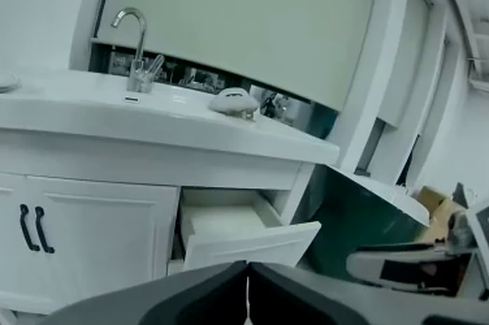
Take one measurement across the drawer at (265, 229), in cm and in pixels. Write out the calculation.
Real span ≈ 31.2 cm
Edge pixels: (180, 229), (319, 229)
Span in the image = 319 − 180 = 139 px
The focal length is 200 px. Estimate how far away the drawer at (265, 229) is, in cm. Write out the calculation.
Depth = focal length × real span ÷ span in the image = 200 × 31.2 ÷ 139 = 44.9 cm
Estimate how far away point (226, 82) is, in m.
1.070
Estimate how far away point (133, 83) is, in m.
0.587
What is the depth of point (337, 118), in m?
1.392
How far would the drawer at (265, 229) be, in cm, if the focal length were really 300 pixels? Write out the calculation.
Depth = focal length × real span ÷ span in the image = 300 × 31.2 ÷ 139 = 67.3 cm
